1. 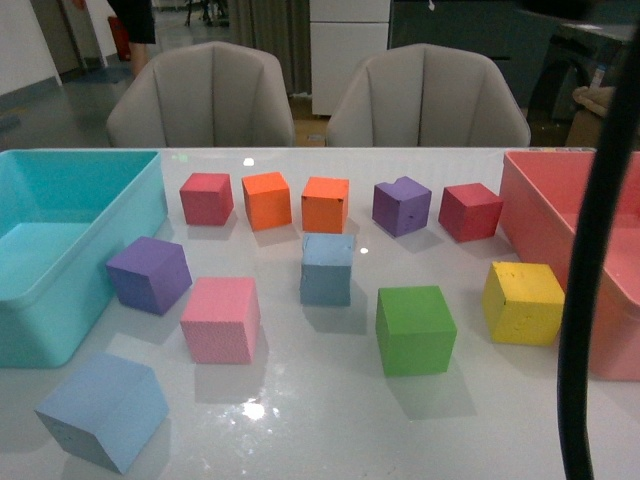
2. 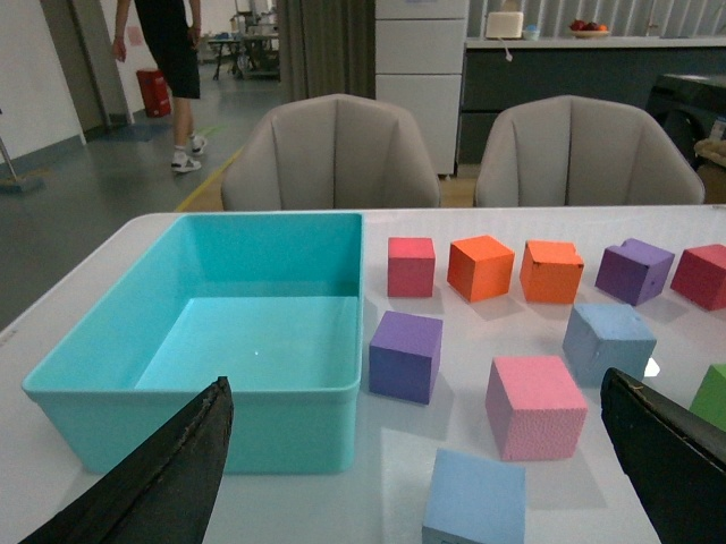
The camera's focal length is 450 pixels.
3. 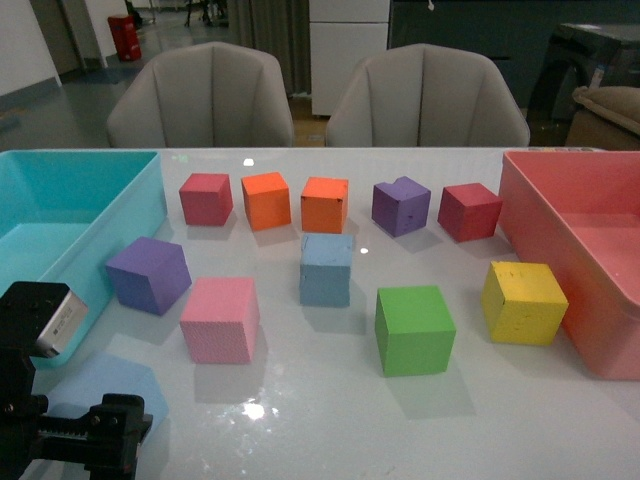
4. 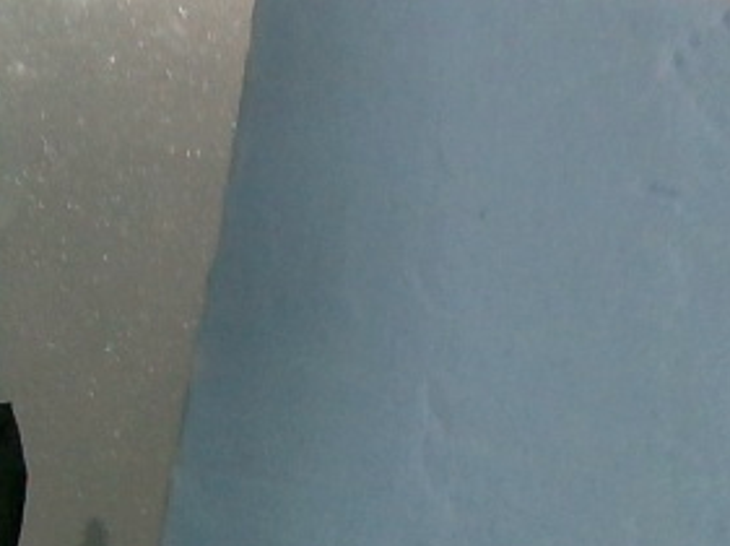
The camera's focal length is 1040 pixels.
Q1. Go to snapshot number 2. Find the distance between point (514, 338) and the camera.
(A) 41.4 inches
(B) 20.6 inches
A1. B

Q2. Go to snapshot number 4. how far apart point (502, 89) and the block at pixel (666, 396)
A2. 0.9 inches

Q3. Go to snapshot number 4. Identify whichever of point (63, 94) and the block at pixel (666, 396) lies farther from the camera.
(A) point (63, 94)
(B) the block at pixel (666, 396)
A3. A

